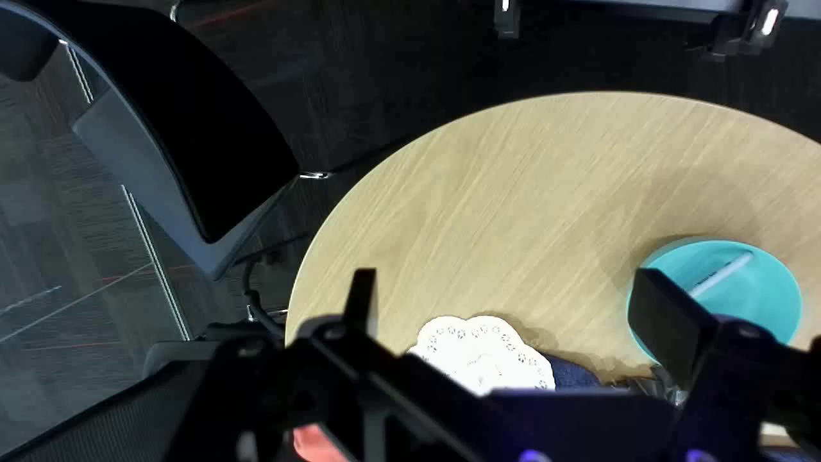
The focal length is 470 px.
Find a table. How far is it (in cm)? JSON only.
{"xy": [513, 187], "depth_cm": 58.7}
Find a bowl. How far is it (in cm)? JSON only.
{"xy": [772, 305], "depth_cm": 52.5}
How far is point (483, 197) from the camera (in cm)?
60.0
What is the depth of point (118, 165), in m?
1.04
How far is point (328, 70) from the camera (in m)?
1.36
